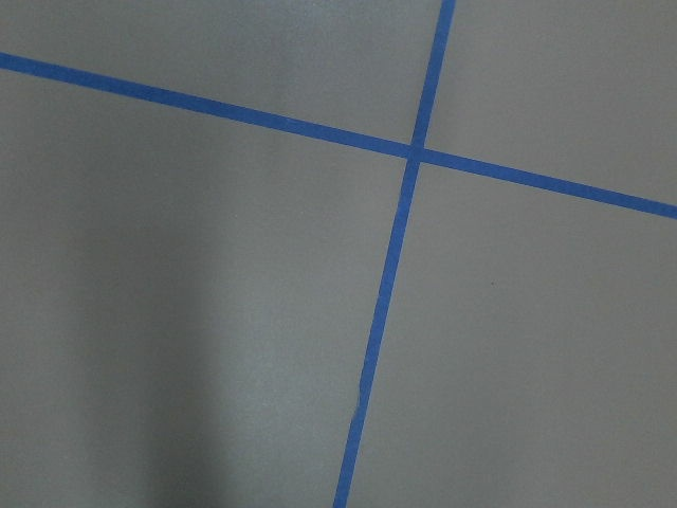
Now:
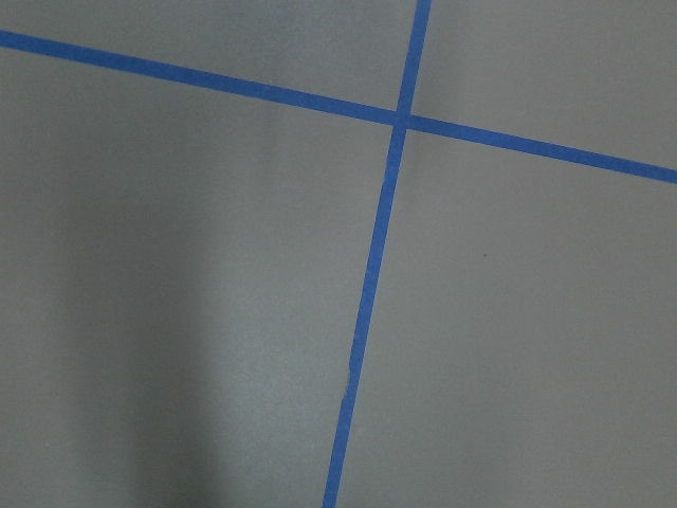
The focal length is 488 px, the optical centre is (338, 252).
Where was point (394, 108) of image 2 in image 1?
[408, 142]
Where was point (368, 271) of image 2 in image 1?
[379, 295]
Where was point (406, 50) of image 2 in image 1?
[421, 87]
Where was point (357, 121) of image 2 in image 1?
[372, 153]
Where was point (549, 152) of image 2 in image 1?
[554, 187]
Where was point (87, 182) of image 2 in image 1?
[117, 205]
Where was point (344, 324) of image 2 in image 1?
[354, 345]
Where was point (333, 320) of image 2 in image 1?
[345, 340]
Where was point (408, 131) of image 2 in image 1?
[422, 164]
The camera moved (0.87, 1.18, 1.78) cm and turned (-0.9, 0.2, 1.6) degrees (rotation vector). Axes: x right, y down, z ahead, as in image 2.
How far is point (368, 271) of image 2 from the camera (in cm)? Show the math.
In image 1: (379, 295)
Lens distortion: small
With the camera's turn undone = (379, 295) rotated by (0.9, -0.2, -1.6) degrees = (378, 286)
Disparity in y = 286 − 271 = 15 px
Pixels from centre = 286 − 252 = 34 px
Depth = (focal length × move down − pixels from centre × move ahead) / disparity = (488 × 1.18 − 34 × 1.78) / 15 = (575.84 − 60.52) / 15 = 515.32 / 15 = 34.4 cm
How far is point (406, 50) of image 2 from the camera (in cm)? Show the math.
In image 1: (421, 87)
Lens distortion: small
With the camera's turn undone = (421, 87) rotated by (0.9, -0.2, -1.6) degrees = (415, 76)
Disparity in y = 76 − 50 = 26 px
Pixels from centre = 76 − 252 = -176 px
Depth = (focal length × move down − pixels from centre × move ahead) / disparity = (488 × 1.18 − (-176) × 1.78) / 26 = (575.84 − (-313.28)) / 26 = 889.12 / 26 = 34.2 cm
